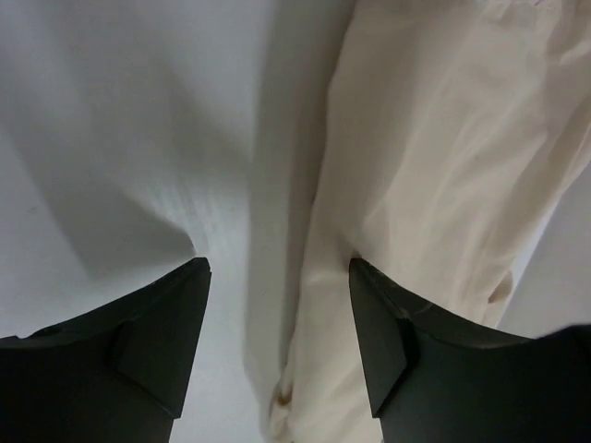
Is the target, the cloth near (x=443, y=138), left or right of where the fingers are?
My answer: right.
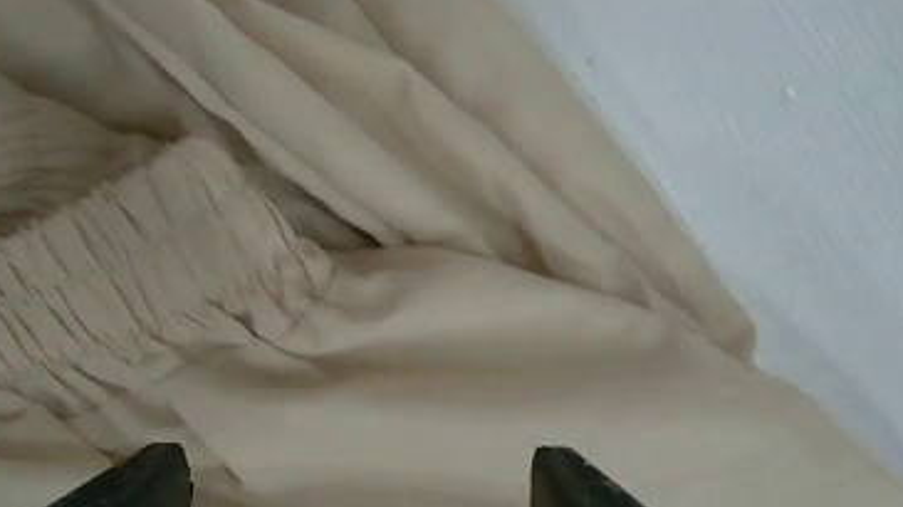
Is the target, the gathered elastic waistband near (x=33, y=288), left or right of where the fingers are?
My answer: left.
